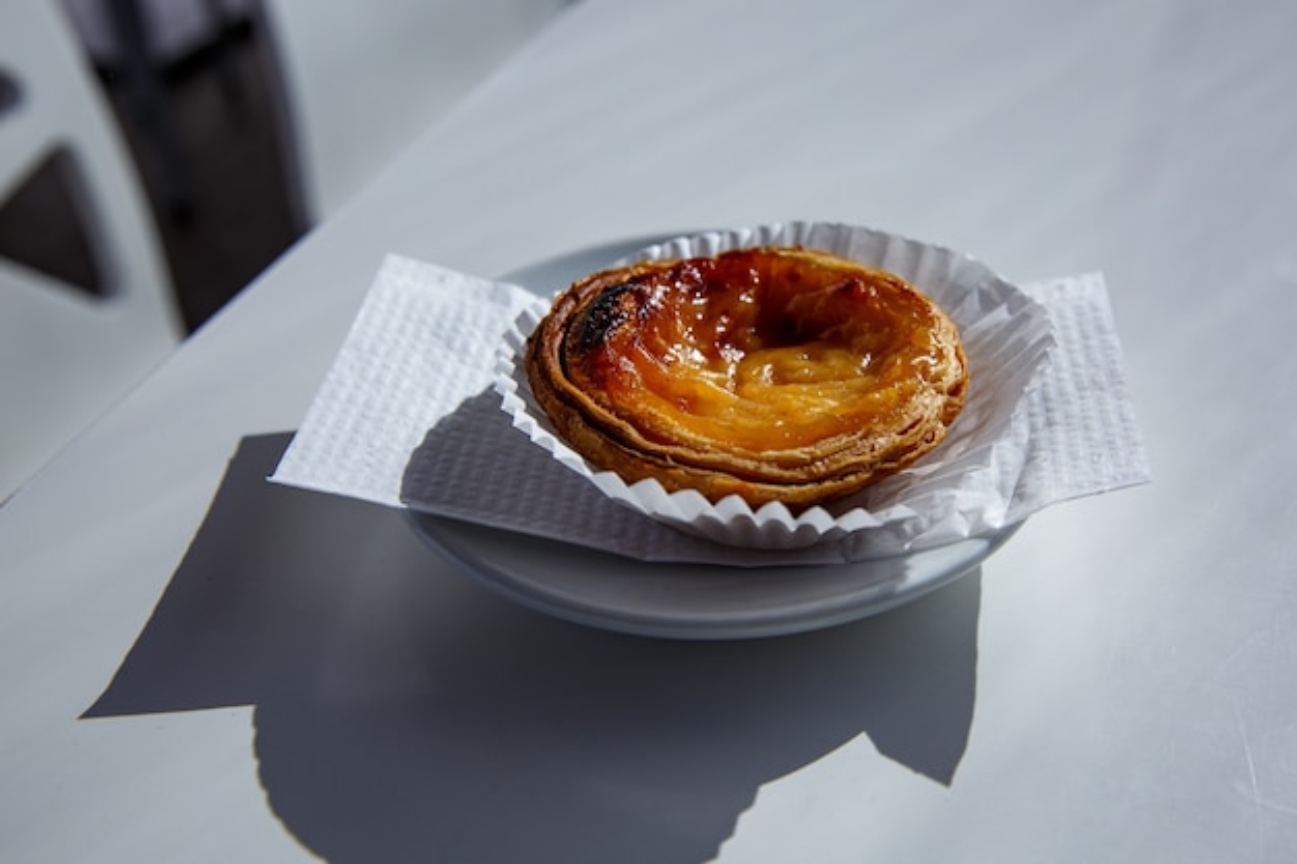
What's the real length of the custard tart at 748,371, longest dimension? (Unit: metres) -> Around 0.083 metres.
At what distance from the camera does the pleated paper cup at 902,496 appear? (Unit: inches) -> Around 14.7 inches.
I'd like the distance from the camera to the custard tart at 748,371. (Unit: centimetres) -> Around 39.3 centimetres.
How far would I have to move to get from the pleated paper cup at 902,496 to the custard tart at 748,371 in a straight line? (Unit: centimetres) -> Around 4.1 centimetres.
